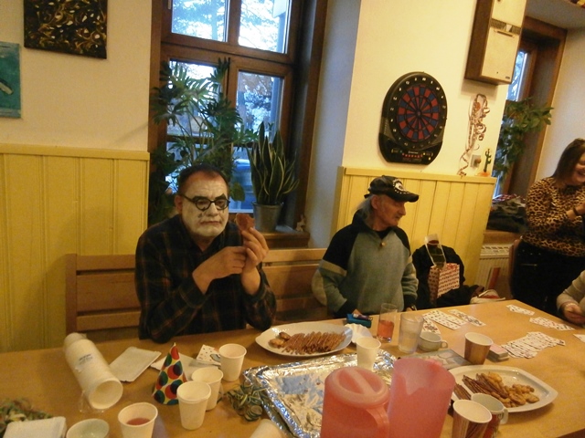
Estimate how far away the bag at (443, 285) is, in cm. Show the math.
Edge pixels: (433, 265), (433, 303)
Actual size ≈ 20.3 cm
Size in the image = 303 − 265 = 38 px
Focal length ≈ 410 px
Depth = focal length × actual size / size in the image = 410 × 20.3 / 38 = 219.0 cm
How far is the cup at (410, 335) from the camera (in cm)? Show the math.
Edge pixels: (413, 312), (409, 354)
Actual size ≈ 14.0 cm
Size in the image = √((413 − 409)² + (354 − 312)²) = 42 px
Depth = focal length × actual size / size in the image = 410 × 14.0 / 42 = 136.7 cm
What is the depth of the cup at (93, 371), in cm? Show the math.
Edge pixels: (70, 333), (112, 406)
Actual size ≈ 21.6 cm
Size in the image = √((112 − 70)² + (406 − 333)²) = 84 px
Depth = focal length × actual size / size in the image = 410 × 21.6 / 84 = 105.4 cm
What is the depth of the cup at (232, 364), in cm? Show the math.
Edge pixels: (231, 343), (231, 382)
Actual size ≈ 10.5 cm
Size in the image = 382 − 343 = 39 px
Depth = focal length × actual size / size in the image = 410 × 10.5 / 39 = 110.4 cm
